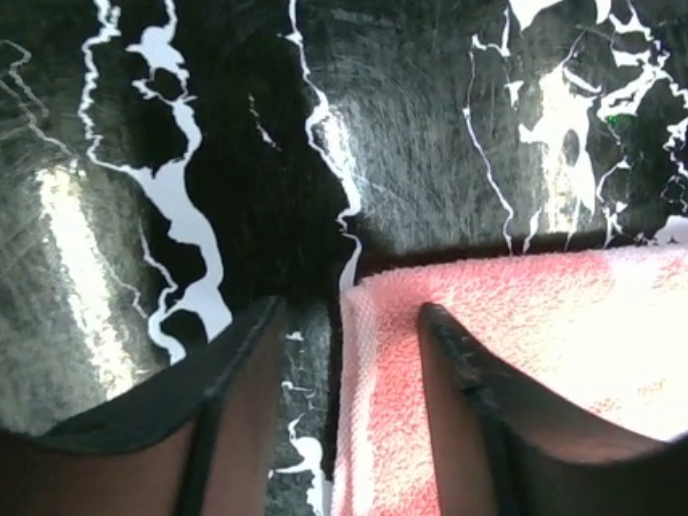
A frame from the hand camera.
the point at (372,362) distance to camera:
6.3 inches.
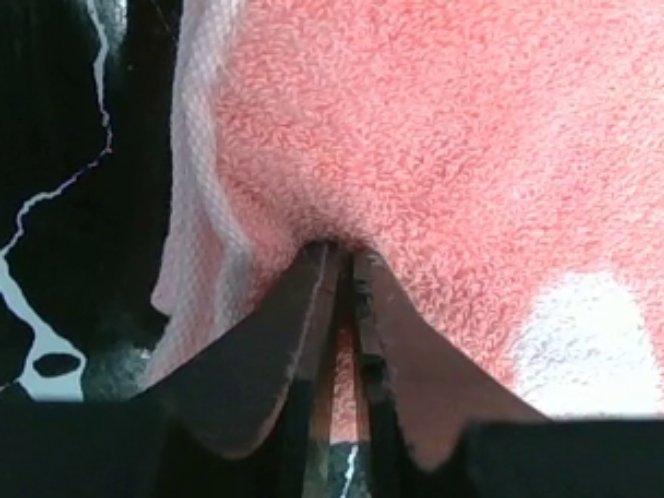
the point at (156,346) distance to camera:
6.0 inches.
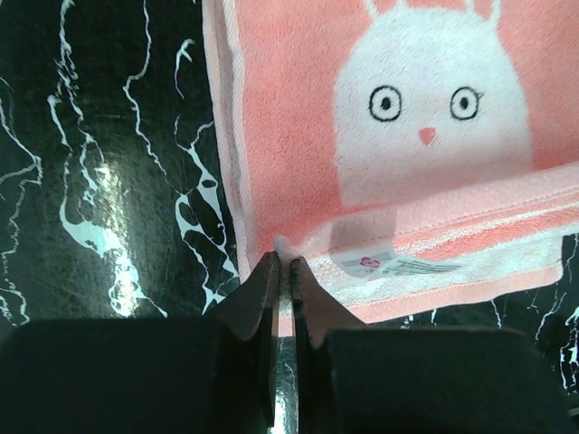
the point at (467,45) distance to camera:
7.8 inches.
